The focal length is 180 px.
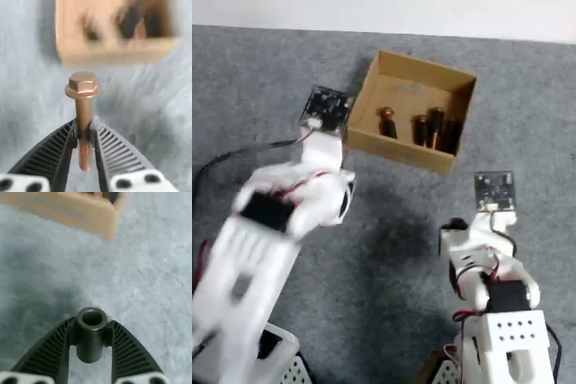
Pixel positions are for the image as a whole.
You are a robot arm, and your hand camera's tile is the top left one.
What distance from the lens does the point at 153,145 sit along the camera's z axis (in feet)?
0.771

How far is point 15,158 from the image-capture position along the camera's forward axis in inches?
8.90

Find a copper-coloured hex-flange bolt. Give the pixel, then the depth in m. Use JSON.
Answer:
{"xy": [82, 89], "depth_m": 0.104}

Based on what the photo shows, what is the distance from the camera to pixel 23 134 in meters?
0.232

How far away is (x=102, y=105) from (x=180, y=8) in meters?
0.181

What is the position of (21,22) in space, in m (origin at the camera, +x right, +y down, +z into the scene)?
(-0.107, -0.105, 0.258)

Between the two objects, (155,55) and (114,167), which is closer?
(114,167)

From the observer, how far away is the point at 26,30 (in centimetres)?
25.7

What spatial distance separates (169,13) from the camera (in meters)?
0.237

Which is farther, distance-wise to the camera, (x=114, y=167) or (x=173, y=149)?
(x=173, y=149)

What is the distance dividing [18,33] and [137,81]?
18.1 cm

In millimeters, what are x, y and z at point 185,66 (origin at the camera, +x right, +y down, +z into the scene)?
(122, -40, 253)

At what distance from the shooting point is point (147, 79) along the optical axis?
24.9 centimetres

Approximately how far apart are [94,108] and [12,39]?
15.2 centimetres

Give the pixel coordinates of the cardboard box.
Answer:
[114, 54]

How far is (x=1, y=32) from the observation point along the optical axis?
25.5cm

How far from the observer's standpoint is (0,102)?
239mm

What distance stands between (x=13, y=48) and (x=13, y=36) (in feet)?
0.062
